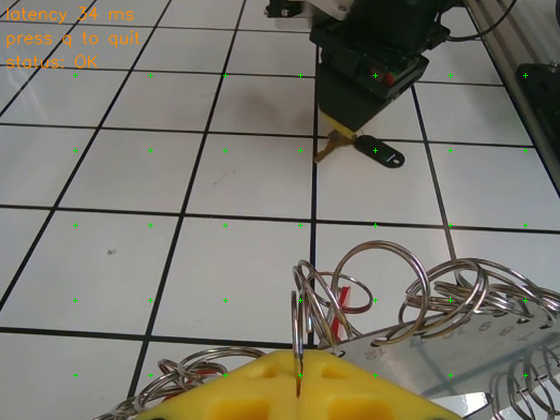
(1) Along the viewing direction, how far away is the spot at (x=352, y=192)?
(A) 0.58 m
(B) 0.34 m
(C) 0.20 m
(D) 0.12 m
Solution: (B)
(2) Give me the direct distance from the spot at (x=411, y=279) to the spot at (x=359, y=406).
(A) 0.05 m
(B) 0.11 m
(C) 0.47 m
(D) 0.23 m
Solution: (D)
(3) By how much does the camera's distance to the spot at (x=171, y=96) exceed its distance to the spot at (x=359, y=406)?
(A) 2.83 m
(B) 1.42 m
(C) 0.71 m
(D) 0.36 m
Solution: (D)
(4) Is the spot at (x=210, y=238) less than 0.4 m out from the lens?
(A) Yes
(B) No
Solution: (A)
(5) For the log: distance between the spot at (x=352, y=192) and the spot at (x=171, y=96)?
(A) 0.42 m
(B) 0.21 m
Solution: (B)
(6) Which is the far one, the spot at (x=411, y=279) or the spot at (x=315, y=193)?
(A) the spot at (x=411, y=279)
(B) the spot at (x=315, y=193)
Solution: (B)
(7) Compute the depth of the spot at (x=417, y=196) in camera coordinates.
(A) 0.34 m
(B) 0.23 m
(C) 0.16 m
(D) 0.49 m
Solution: (A)
